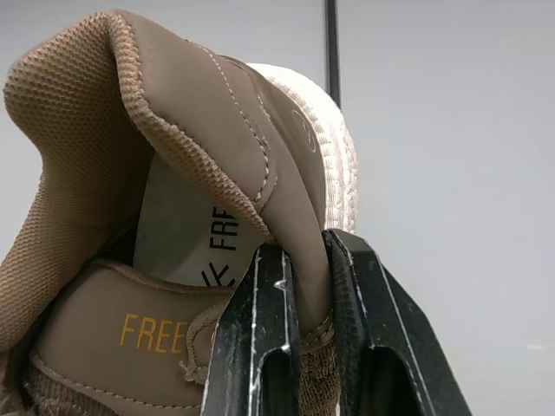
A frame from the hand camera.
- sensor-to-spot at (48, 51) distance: 64 millimetres
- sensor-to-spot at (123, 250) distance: 117 millimetres
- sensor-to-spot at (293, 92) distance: 129 millimetres
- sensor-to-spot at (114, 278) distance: 103 millimetres
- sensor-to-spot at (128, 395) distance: 91 millimetres
